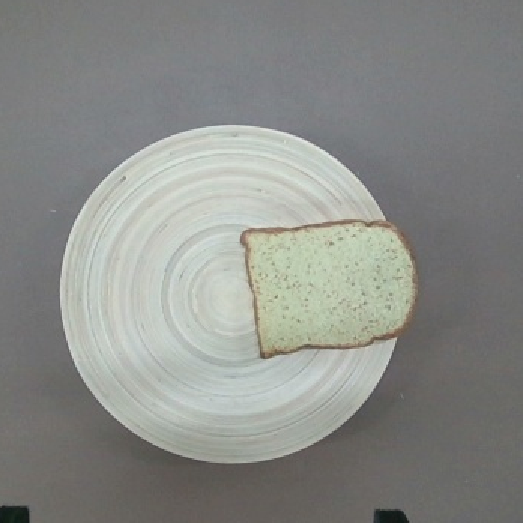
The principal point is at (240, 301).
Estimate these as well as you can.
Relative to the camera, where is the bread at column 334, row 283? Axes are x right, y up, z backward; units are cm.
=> 8.0, 1.5, -50.1
